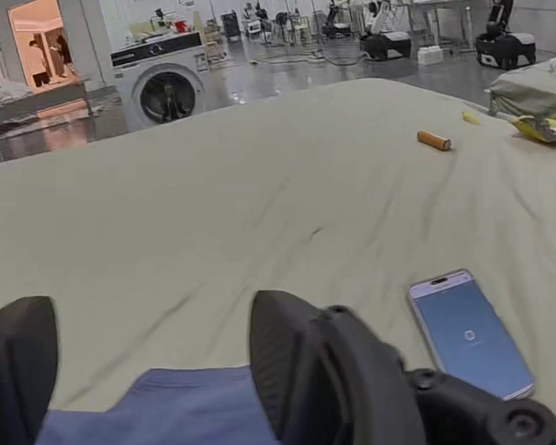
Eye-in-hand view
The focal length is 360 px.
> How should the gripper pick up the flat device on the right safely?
Grip it gently by its side edges and avoid pressing on the screen.
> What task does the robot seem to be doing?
Possibly handling or tidying blue fabric
> Give an estimate of the distance between the point at (x=321, y=106) and the point at (x=408, y=186). (Unit: m) Leave out the unit.
0.522
> Give an estimate of the distance between the orange tube seen at (x=434, y=139) and the point at (x=8, y=180). (Unit: m) Leave out the unit.
1.061
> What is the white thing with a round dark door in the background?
It is a front-loading washing machine.
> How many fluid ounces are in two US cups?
16 fluid ounces
